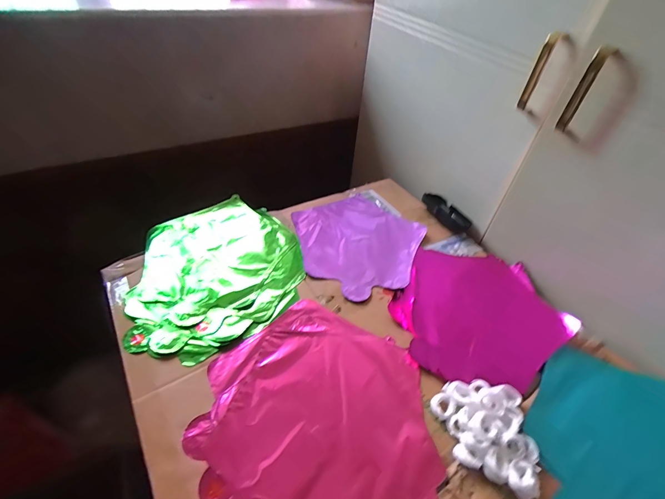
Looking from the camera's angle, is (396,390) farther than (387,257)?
No

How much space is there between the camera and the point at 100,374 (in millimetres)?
1097

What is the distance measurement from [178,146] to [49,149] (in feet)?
0.96

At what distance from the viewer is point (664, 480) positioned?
0.37 meters

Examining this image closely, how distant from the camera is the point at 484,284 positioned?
548 mm

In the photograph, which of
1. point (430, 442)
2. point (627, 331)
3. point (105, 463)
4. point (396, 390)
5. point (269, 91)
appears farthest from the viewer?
point (269, 91)

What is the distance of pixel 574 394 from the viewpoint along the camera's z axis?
42.5 cm

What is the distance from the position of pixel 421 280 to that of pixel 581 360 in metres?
0.23

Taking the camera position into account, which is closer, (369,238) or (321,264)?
(321,264)

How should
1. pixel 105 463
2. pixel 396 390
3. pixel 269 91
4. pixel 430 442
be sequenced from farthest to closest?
pixel 269 91 → pixel 105 463 → pixel 396 390 → pixel 430 442

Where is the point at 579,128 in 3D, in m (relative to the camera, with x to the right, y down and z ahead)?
(0.325, -0.159, 0.441)

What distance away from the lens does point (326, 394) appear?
39.1 cm

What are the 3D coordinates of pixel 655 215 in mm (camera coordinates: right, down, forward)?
(534, -56, 554)

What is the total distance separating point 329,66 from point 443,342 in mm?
955

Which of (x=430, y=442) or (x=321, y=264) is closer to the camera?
(x=430, y=442)

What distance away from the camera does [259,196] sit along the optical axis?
1221 mm

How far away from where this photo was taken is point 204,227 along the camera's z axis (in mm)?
590

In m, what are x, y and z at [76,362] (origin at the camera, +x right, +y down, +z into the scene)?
(-0.813, 0.359, 1.066)

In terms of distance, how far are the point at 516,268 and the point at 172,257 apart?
58.7cm

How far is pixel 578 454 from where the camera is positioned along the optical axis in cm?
37.6

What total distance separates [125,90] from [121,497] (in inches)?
32.69

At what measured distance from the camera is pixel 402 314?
1.595 feet

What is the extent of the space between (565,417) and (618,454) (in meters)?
0.06
